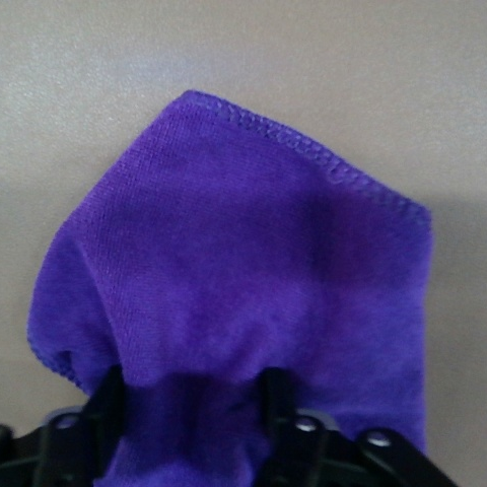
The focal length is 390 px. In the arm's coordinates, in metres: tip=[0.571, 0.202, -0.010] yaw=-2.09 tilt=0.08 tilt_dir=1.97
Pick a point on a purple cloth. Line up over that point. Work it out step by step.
Purple cloth: pixel (231, 253)
Going straight down, the gripper lands at: (197, 387)
Gap right in the image ≈ 0.014 m
Gap up in the image ≈ 0.062 m
Image right, in the arm's axes = (cos(yaw), sin(yaw)) = (cos(-2.09), sin(-2.09)) = (-0.496, -0.868)
Image up, in the arm's axes = (-sin(yaw), cos(yaw)) = (0.868, -0.496)
Move = gap right × image right + gap up × image up = 0.014 × (-0.496, -0.868) + 0.062 × (0.868, -0.496) = (0.047, -0.043) m
Target = tip + move = (0.571, 0.202) + (0.047, -0.043) = (0.618, 0.159) m
Length of the move = √(0.047² + (-0.043)²) = 0.064 m
Lined up before moving (within 0.02 m)? 0.064 ≥ 0.02, so no
